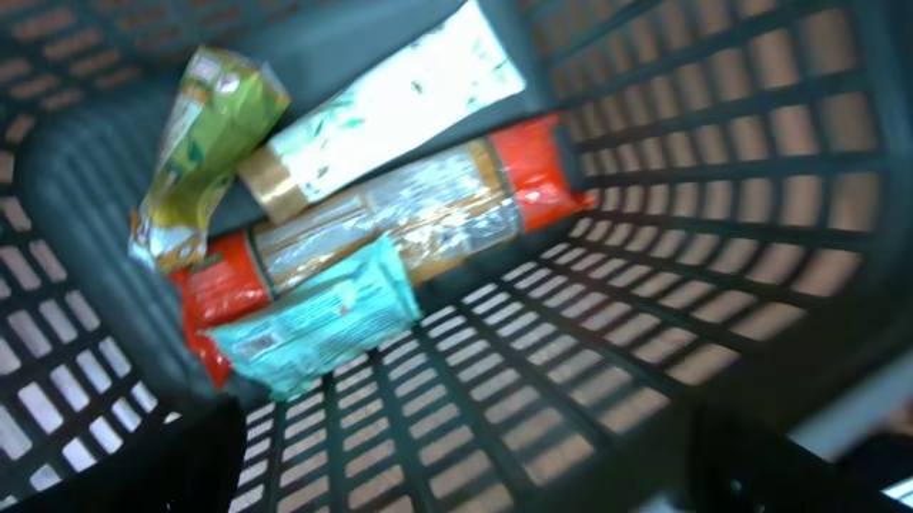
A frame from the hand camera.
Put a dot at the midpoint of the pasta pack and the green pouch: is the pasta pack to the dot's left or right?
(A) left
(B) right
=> B
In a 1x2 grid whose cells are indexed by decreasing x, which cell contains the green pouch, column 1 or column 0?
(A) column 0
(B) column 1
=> B
